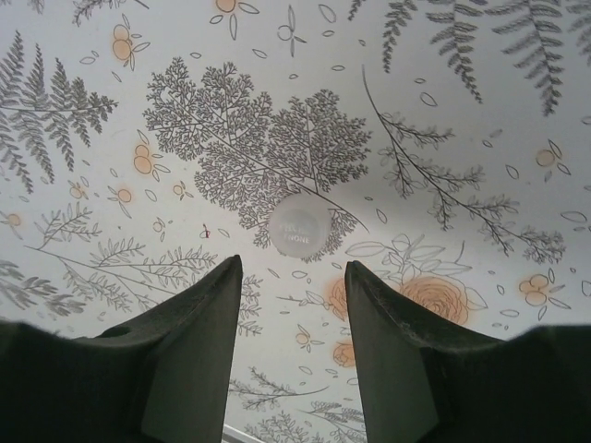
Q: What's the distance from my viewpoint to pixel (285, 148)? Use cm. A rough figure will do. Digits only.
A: 19
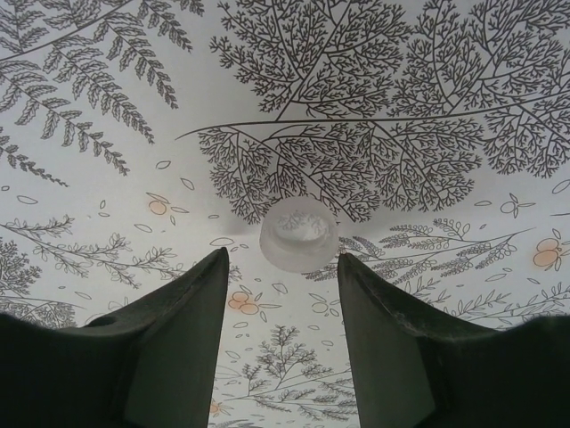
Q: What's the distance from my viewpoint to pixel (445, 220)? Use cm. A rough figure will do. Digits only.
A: 15
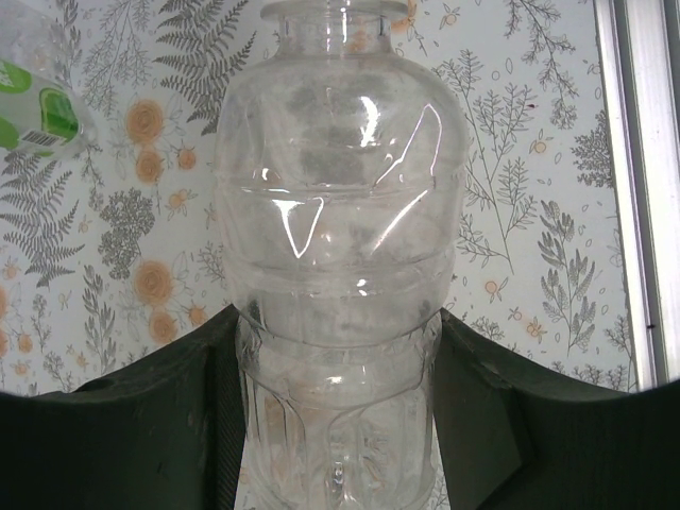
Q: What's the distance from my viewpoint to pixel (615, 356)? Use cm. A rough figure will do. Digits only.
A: 29
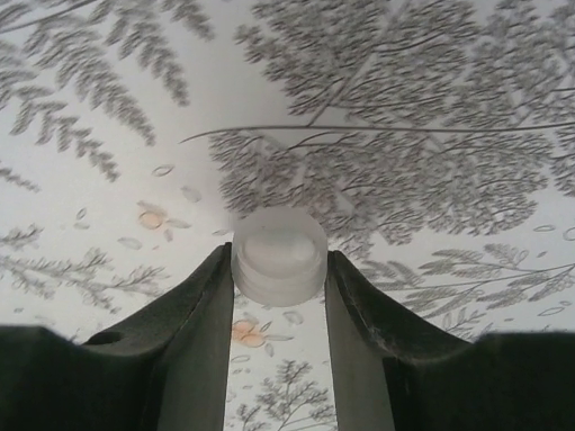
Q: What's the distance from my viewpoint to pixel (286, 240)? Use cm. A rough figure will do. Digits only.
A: 14
